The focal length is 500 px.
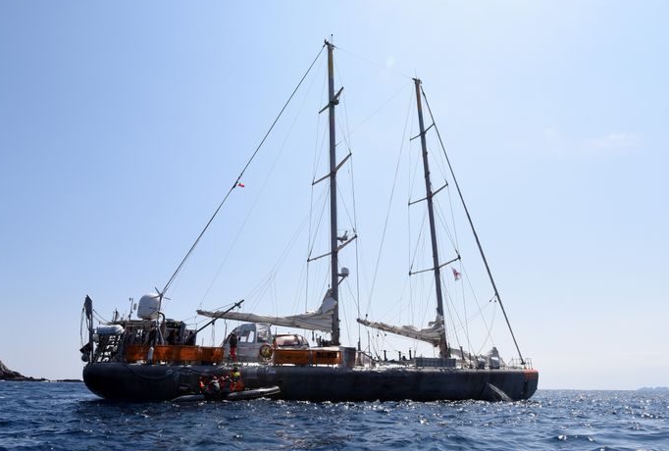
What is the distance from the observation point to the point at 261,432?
17331mm

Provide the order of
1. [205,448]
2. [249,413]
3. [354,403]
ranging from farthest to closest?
[354,403], [249,413], [205,448]

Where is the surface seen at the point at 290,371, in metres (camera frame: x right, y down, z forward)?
(-2.50, 8.35, 28.39)

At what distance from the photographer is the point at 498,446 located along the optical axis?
16.7m

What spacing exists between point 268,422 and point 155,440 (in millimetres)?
5306

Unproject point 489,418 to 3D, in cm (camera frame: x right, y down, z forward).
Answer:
(756, 938, 2416)

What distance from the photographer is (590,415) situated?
31.2m

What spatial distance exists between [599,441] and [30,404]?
104ft

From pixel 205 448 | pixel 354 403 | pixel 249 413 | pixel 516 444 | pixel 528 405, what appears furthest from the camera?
pixel 528 405

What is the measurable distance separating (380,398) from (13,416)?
19.2m

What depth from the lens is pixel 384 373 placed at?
29.8 metres

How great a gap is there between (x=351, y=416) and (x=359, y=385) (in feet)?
22.1

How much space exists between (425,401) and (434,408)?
3654 millimetres

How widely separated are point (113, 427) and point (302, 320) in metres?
15.9

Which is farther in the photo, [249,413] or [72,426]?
[249,413]

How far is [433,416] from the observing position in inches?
935

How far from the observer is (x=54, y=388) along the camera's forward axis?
6500 cm

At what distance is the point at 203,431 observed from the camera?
17.2 metres

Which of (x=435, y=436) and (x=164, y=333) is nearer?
(x=435, y=436)

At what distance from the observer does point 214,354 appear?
28.7m

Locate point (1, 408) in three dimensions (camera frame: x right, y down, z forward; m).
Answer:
(-18.88, 10.38, 27.93)

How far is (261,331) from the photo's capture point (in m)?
32.3

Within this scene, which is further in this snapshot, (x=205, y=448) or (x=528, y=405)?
(x=528, y=405)
